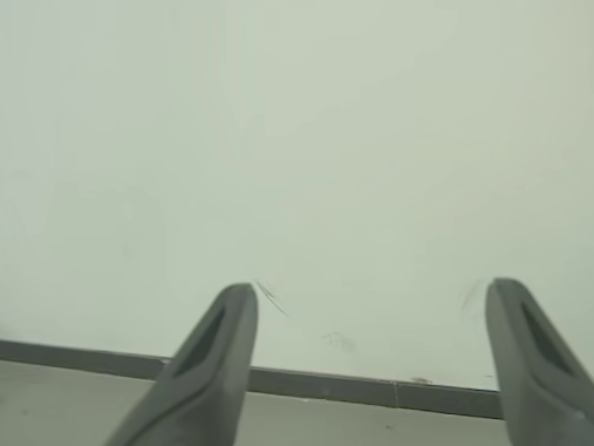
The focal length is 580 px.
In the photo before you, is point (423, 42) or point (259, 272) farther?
point (259, 272)

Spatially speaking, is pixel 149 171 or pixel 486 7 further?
pixel 149 171

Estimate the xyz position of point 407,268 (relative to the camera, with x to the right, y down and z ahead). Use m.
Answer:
(0.124, 0.051, 0.635)

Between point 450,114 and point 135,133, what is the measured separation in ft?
1.177

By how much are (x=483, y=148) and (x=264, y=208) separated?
254mm

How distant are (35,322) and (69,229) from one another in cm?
23.4

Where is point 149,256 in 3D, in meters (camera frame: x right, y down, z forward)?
(-0.192, 0.046, 0.776)

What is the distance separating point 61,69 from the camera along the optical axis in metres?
0.685

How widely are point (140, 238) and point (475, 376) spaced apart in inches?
18.07

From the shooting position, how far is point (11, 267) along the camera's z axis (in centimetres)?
90.0

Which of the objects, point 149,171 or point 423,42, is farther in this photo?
point 149,171

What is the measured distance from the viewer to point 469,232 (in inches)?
23.10

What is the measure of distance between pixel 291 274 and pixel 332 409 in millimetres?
212

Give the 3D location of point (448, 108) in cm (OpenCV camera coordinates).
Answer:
(14.1, -10.5, 53.6)

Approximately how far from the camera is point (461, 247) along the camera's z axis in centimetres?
59.8

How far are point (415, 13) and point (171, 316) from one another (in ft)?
1.709

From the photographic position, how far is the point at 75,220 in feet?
2.609

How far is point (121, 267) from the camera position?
0.809 metres

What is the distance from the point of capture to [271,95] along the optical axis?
1.969 feet

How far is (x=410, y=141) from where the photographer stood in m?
0.566

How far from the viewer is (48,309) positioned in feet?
3.017
